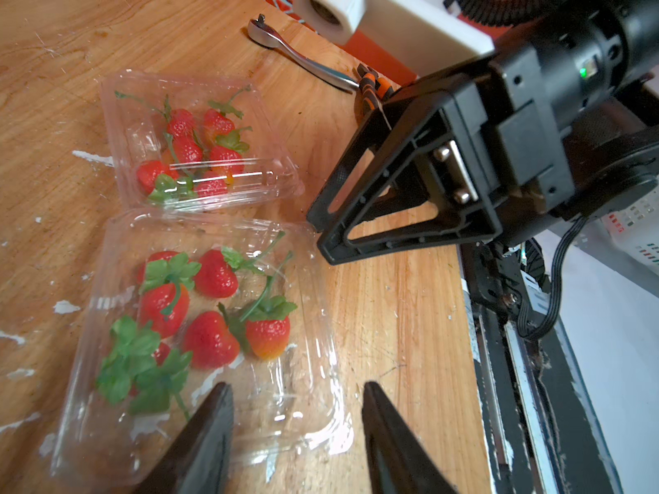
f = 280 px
Tell me whether the container at (244, 172) is left or right of the end effector.
(A) right
(B) left

(B) left

Tell me whether the glossy red strawberry at (209, 340) is left or right of the end effector.
(A) left
(B) right

(A) left

Given the gripper's current pointing direction, how far ahead of the fingertips is the container at (244, 172)?
(A) 4 cm
(B) 13 cm
(C) 7 cm

(B) 13 cm

How far should I advance the hand so its fingertips are level with the glossy red strawberry at (209, 340)?
(A) 6 cm
(B) 4 cm

(B) 4 cm

